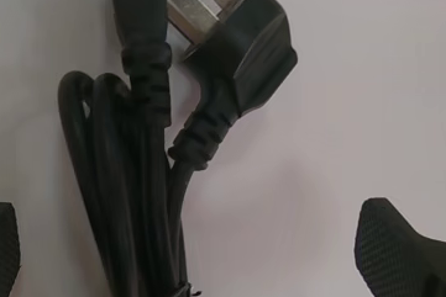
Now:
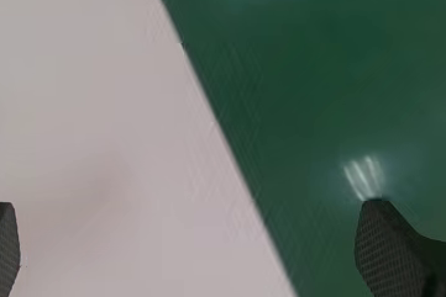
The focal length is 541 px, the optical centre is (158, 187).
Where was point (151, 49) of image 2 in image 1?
out of view
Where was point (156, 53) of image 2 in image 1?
out of view
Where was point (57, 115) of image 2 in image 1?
out of view
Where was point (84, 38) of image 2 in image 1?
out of view
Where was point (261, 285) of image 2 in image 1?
out of view
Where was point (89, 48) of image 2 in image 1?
out of view
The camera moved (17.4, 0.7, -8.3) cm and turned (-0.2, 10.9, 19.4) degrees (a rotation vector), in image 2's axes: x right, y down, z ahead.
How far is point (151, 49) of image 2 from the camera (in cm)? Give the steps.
Same point in image 1: out of view, so can't triangulate
Estimated depth ≈ 38.7 cm
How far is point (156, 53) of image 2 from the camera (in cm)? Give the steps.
Same point in image 1: out of view, so can't triangulate
Estimated depth ≈ 38.9 cm
